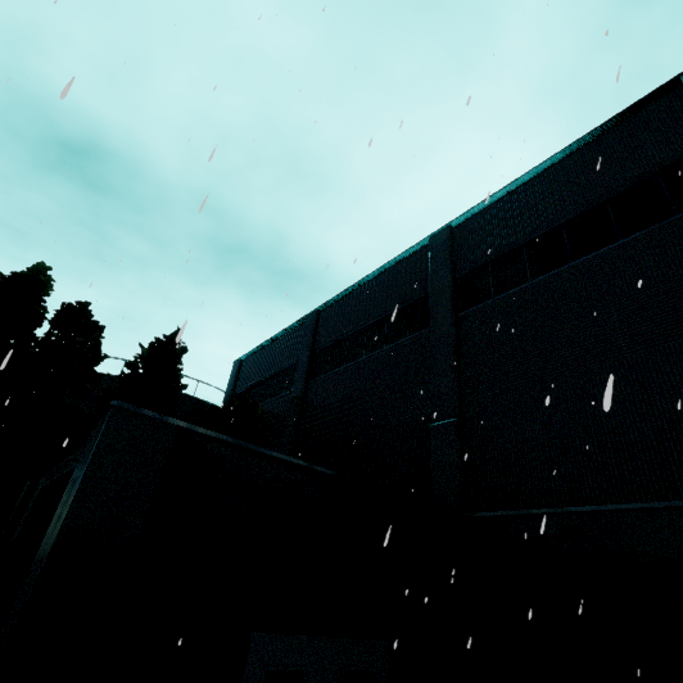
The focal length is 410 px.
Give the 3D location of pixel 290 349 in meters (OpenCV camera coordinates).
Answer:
(-2.69, 0.45, 21.38)

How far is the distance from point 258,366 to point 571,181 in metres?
17.6

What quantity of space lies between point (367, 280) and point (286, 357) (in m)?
6.20

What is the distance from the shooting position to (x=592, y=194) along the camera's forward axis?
36.3 ft

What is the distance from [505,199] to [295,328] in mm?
12215

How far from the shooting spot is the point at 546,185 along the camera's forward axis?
12469 mm

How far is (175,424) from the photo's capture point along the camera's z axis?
615cm

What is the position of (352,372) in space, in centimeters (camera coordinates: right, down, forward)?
(39, 125, 1621)

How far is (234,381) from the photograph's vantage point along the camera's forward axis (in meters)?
25.1

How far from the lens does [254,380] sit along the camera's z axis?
23.3 m

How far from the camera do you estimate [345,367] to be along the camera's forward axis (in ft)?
54.8

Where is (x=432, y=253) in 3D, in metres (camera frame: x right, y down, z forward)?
(3.30, -3.24, 15.12)

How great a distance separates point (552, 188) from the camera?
12.2m

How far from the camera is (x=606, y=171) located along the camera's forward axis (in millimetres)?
11013

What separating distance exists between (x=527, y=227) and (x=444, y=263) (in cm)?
288

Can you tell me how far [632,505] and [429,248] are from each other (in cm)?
1043

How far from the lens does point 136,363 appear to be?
16.5 m

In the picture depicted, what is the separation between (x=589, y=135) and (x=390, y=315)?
8323 mm
